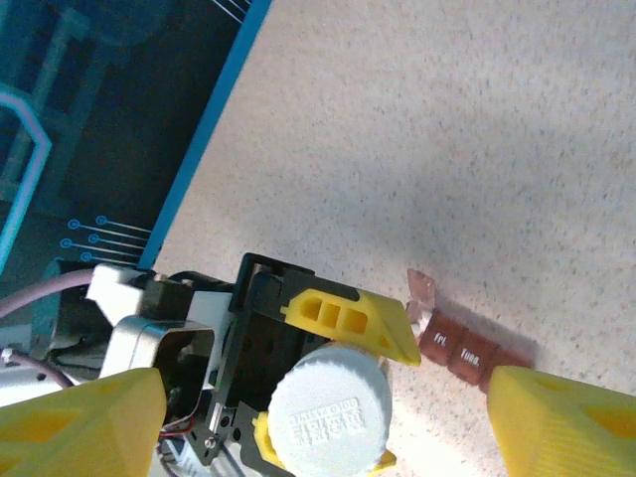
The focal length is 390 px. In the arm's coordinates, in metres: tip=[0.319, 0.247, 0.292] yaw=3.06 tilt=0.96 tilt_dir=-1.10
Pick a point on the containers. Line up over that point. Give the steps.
Containers: at (467, 348)
Spot straight below the gripper: (537, 372)
Offset right in the image ≈ -0.046 m
Offset up in the image ≈ 0.019 m
Image right, in the arm's axes = (cos(yaw), sin(yaw)) = (cos(3.06), sin(3.06)) = (-0.997, 0.082)
Image up, in the arm's axes = (-sin(yaw), cos(yaw)) = (-0.082, -0.997)
Move = offset right × image right + offset up × image up = -0.046 × (-0.997, 0.082) + 0.019 × (-0.082, -0.997) = (0.044, -0.023) m
Goal = tip + move = (0.319, 0.247) + (0.044, -0.023) = (0.363, 0.224) m
Length of the move = √(0.044² + (-0.023)²) = 0.050 m
Lined up to begin with (within 0.02 m)? 0.050 ≥ 0.02, so no
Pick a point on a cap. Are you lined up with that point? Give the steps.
Cap: at (328, 412)
Spot straight below the gripper: (537, 372)
Offset right in the image ≈ -0.023 m
Offset up in the image ≈ -0.010 m
Image right, in the arm's axes = (cos(yaw), sin(yaw)) = (cos(3.06), sin(3.06)) = (-0.997, 0.082)
Image up, in the arm's axes = (-sin(yaw), cos(yaw)) = (-0.082, -0.997)
Move = offset right × image right + offset up × image up = -0.023 × (-0.997, 0.082) + (-0.010) × (-0.082, -0.997) = (0.024, 0.008) m
Goal = tip + move = (0.319, 0.247) + (0.024, 0.008) = (0.343, 0.255) m
Length of the move = √(0.024² + 0.008²) = 0.025 m
Lined up (within 0.02 m)? 0.025 ≥ 0.02, so no
